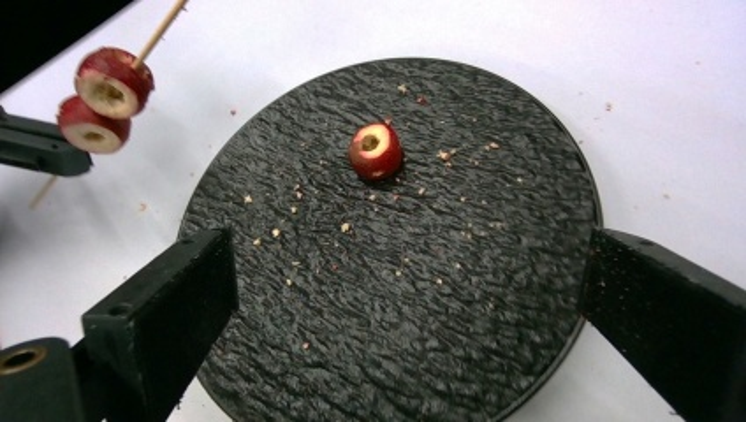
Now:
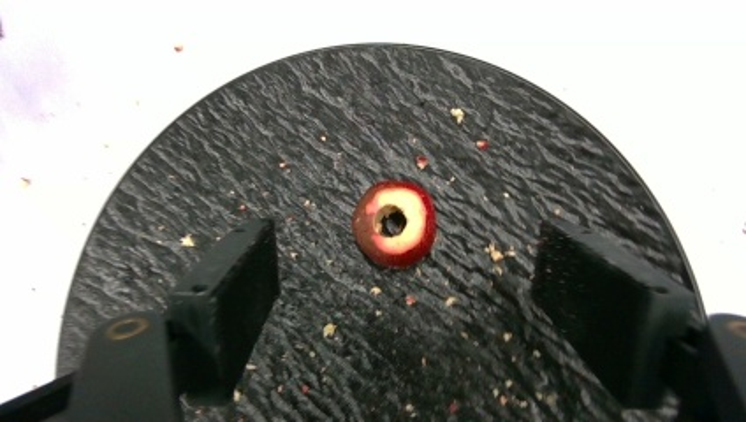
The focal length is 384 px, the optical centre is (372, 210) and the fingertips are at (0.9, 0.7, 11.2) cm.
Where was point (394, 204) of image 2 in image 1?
[370, 133]
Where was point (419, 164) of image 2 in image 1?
[386, 121]
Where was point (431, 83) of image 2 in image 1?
[383, 77]
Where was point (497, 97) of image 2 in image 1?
[422, 73]
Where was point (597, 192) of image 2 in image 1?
[494, 101]
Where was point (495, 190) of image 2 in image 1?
[436, 122]
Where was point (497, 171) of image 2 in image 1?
[433, 111]
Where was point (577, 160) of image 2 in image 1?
[478, 89]
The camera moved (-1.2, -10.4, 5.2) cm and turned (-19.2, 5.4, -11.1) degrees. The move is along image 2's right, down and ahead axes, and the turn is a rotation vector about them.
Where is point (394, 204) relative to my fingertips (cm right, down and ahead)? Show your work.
Same point in image 1: (370, 133)
Lens distortion: small
With the camera's turn undone = (370, 133) rotated by (19.2, -5.4, 11.1) degrees = (362, -19)
Shift in y = -19 - 204 = -223 px
Pixels from centre = -19 - 210 = -229 px
Depth = (focal length * move down - pixels from centre * move ahead) / shift = (384 * (-10.4) - (-229) * 5.2) / (-223) = (-3993.6 - (-1190.8)) / (-223) = -2802.8 / (-223) = 12.6 cm
Right of the camera = (x - centre x) * depth / focal length = (394 - 372) * 12.6 / 384 = 0.7 cm
Down from the camera = (y - centre y) * depth / focal length = (204 - 210) * 12.6 / 384 = -0.2 cm
From the fingertips = (right, down, depth) - fingertips = (0.7, -0.2, 12.6) - (0.9, 0.7, 11.2) = (-0.2, -0.9, 1.4) cm
Is that point where the fingertips would close? no
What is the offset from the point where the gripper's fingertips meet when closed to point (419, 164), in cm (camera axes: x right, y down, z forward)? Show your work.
Same point in image 1: (386, 121)
Lens distortion: small
With the camera's turn undone = (386, 121) rotated by (19.2, -5.4, 11.1) degrees = (382, -30)
Shift in y = -30 - 164 = -194 px
Pixels from centre = -30 - 210 = -240 px
Depth = (focal length * move down - pixels from centre * move ahead) / shift = (384 * (-10.4) - (-240) * 5.2) / (-194) = (-3993.6 - (-1248)) / (-194) = -2745.6 / (-194) = 14.2 cm
Right of the camera = (x - centre x) * depth / focal length = (419 - 372) * 14.2 / 384 = 1.7 cm
Down from the camera = (y - centre y) * depth / focal length = (164 - 210) * 14.2 / 384 = -1.7 cm
From the fingertips = (right, down, depth) - fingertips = (1.7, -1.7, 14.2) - (0.9, 0.7, 11.2) = (0.8, -2.4, 3.0) cm
Is that point where the fingertips would close? no
